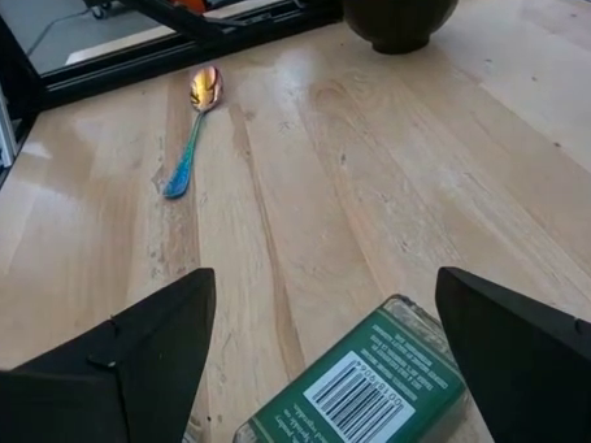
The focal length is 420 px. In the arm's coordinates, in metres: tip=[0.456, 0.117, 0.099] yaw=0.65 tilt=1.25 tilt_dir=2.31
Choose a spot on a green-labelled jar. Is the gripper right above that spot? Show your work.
Green-labelled jar: at (366, 385)
Going straight down, the gripper lands at: (355, 379)
Gap right in the image ≈ 0.004 m
Gap up in the image ≈ -0.002 m
Image right, in the arm's axes = (cos(yaw), sin(yaw)) = (cos(0.65), sin(0.65)) = (0.796, 0.605)
Image up, in the arm's axes = (-sin(yaw), cos(yaw)) = (-0.605, 0.796)
Move = gap right × image right + gap up × image up = 0.004 × (0.796, 0.605) + (-0.002) × (-0.605, 0.796) = (0.004, 0.001) m
Goal = tip + move = (0.456, 0.117) + (0.004, 0.001) = (0.460, 0.118) m
Length of the move = √(0.004² + 0.001²) = 0.004 m
Lined up (within 0.02 m)? 0.004 < 0.02, so yes
